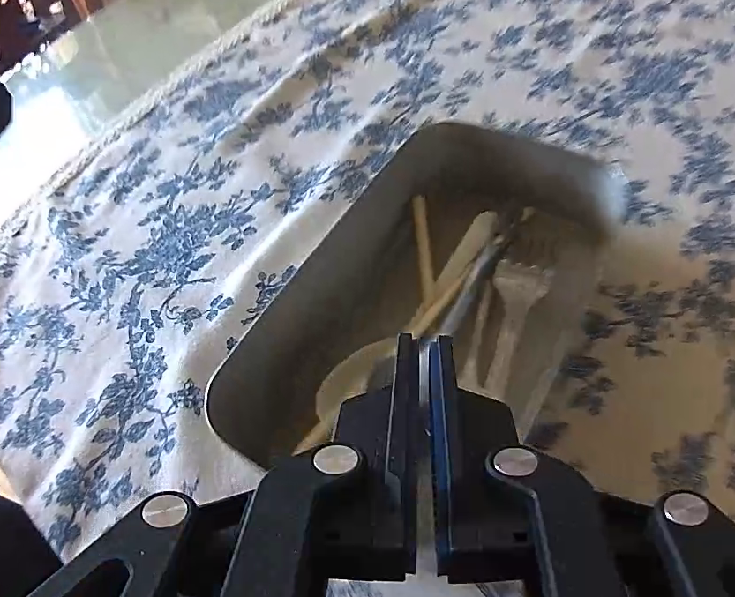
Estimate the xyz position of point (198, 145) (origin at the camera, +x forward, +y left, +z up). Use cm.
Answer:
(40.6, 13.7, 11.8)

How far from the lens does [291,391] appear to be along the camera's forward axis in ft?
0.869

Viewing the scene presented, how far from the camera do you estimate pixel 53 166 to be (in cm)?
44.6

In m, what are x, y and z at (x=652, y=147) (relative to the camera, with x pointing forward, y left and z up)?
(0.321, -0.192, 0.098)

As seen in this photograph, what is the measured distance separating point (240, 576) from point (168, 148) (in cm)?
41.3

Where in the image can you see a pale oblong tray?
(327, 277)

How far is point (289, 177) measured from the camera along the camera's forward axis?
36.8cm

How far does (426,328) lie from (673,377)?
125 mm

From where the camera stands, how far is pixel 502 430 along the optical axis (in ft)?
0.308

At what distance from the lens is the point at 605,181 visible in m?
0.252

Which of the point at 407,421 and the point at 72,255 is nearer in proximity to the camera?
the point at 407,421

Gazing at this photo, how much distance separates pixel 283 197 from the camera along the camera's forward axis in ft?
1.171

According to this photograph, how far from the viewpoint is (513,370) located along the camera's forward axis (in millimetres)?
253

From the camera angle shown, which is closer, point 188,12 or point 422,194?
point 422,194

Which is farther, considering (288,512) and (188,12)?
(188,12)

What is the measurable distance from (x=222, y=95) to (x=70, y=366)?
0.273 m

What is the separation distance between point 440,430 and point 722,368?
0.211 meters

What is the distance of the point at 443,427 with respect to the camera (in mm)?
94
